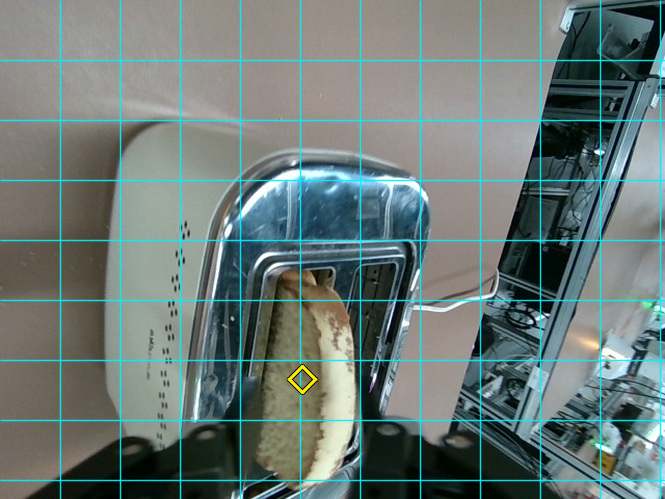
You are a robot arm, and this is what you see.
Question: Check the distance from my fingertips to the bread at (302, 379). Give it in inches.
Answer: 0.7 inches.

